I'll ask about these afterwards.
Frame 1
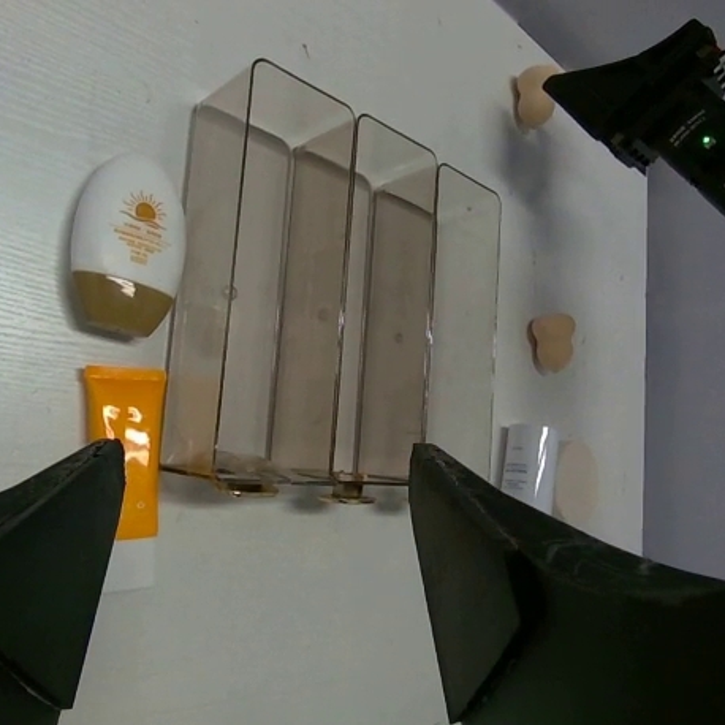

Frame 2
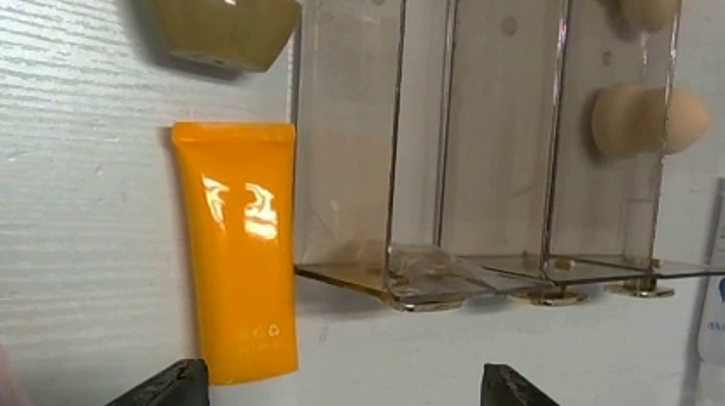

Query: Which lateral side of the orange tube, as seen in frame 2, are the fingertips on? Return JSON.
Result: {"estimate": "right"}
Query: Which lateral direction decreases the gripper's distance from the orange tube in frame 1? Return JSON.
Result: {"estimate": "left"}
